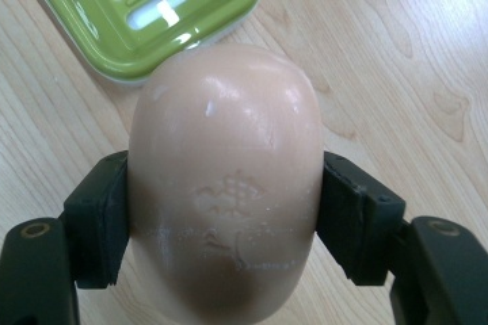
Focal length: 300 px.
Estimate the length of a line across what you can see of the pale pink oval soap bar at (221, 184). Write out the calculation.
True span ≈ 5.5 cm
Edges: (128, 184), (320, 184)
Span in pixels = 320 - 128 = 192 px
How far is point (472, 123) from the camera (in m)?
0.189
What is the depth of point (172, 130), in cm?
7.4
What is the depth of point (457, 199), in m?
0.195
